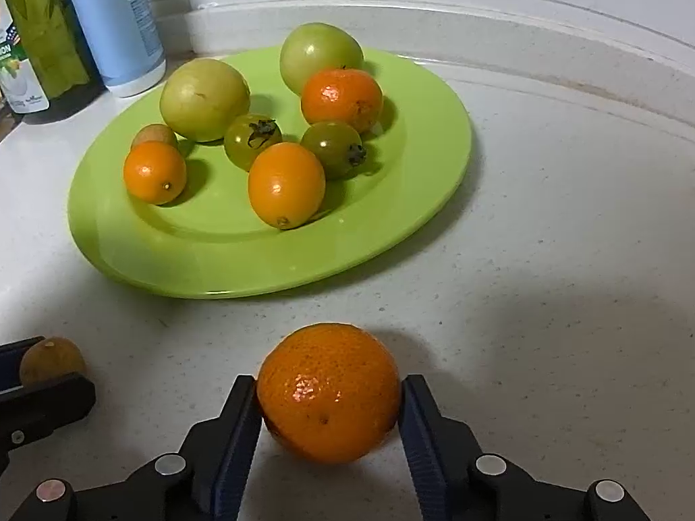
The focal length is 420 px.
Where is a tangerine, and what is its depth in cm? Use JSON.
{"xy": [328, 389], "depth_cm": 10.3}
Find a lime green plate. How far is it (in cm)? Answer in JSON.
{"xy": [205, 243], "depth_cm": 17.4}
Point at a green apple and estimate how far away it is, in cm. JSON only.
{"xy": [314, 48], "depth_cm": 21.0}
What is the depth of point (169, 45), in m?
0.34
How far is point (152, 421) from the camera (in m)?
0.14
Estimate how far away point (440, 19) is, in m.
0.26
